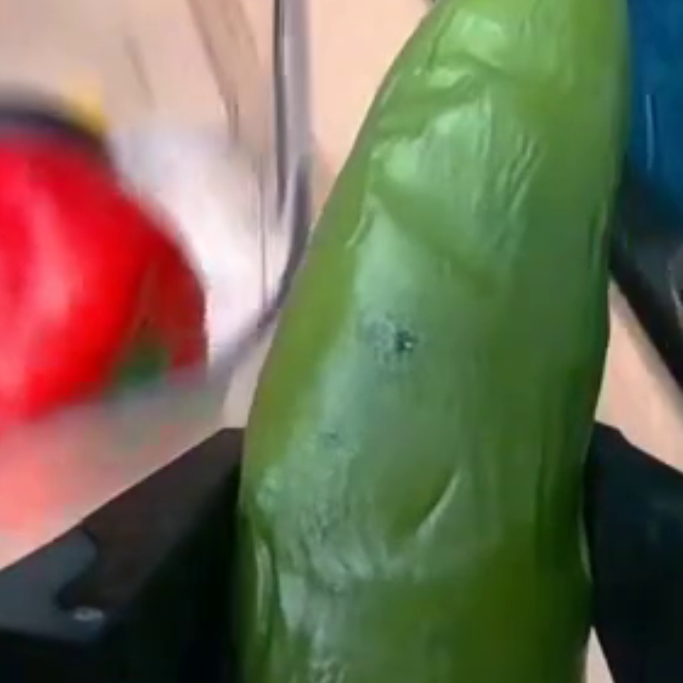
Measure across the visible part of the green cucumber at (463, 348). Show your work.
True span ≈ 3.7 cm
Edge pixels: (274, 335), (604, 358)
Apparent span = √((604 − 274)² + (358 − 335)²) = 331 px
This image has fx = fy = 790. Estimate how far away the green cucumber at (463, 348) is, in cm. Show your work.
Distance from the camera = focal length × true span / apparent span = 790 × 3.7 / 331 = 8.8 cm
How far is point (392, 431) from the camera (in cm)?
8.0
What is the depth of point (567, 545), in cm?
8.4
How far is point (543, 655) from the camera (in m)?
0.080
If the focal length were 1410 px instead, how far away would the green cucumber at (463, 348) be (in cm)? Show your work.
Distance from the camera = focal length × true span / apparent span = 1410 × 3.7 / 331 = 15.8 cm
